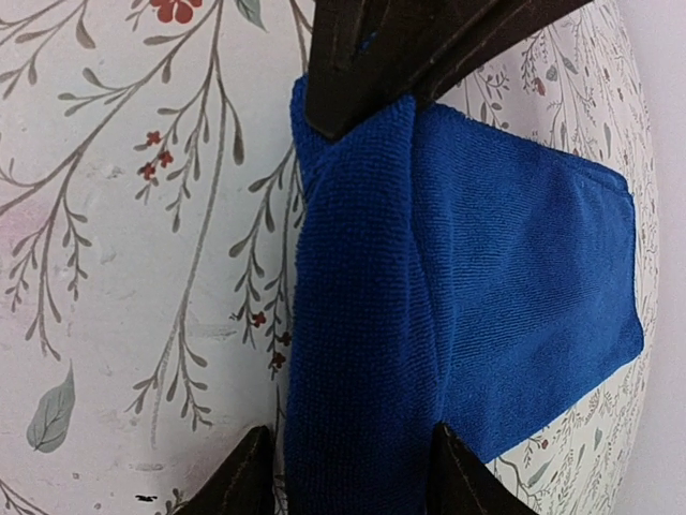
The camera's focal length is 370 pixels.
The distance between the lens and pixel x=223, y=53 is 8.8 centimetres.
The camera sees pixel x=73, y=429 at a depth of 6.8 centimetres.
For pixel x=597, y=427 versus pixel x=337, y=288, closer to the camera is pixel x=337, y=288.
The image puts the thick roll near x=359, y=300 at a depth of 7.5 centimetres.
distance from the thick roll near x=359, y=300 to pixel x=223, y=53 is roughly 7.7 centimetres
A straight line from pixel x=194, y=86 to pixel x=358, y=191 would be 5.4 centimetres long.
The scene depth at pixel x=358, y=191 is 7.5 centimetres.
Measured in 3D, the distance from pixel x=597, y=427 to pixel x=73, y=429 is 34.9 centimetres.
